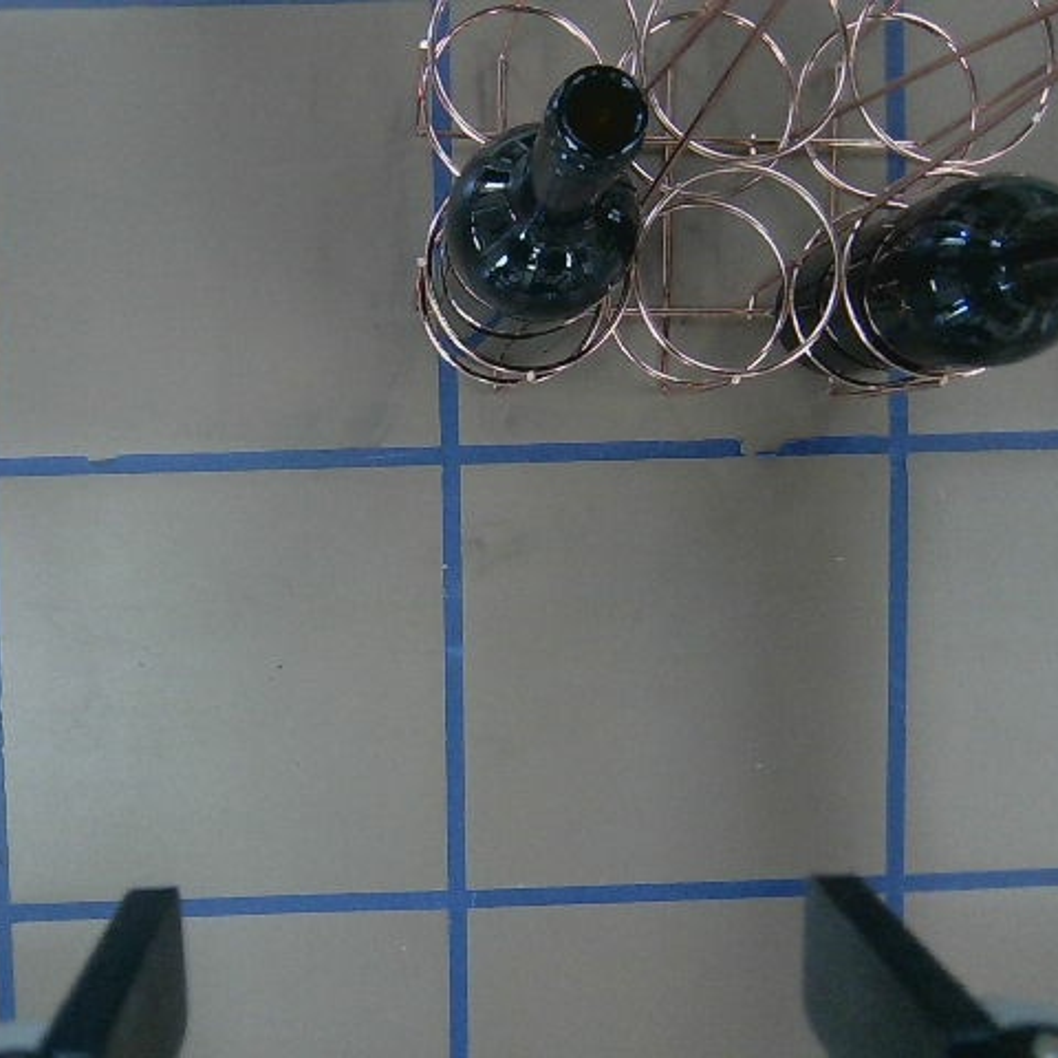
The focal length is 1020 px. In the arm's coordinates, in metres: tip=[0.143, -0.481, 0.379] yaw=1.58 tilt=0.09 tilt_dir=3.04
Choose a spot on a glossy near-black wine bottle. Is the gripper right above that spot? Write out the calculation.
Glossy near-black wine bottle: pixel (541, 214)
Going straight down, the gripper lands at: (430, 636)
Error right in the picture ≈ 0.035 m
Error up in the picture ≈ 0.163 m
Picture right, in the arm's axes = (cos(yaw), sin(yaw)) = (cos(1.58), sin(1.58)) = (-0.009, 1.000)
Picture up, in the arm's axes = (-sin(yaw), cos(yaw)) = (-1.000, -0.009)
Move = error right * picture right + error up * picture up = 0.035 * (-0.009, 1.000) + 0.163 * (-1.000, -0.009) = (-0.163, 0.034) m
Target = tip + move = (0.143, -0.481) + (-0.163, 0.034) = (-0.020, -0.447) m
Distance to move = sqrt((-0.163)^2 + 0.034^2) = 0.167 m
Lined up (within 0.02 m)? 0.167 >= 0.02, so no
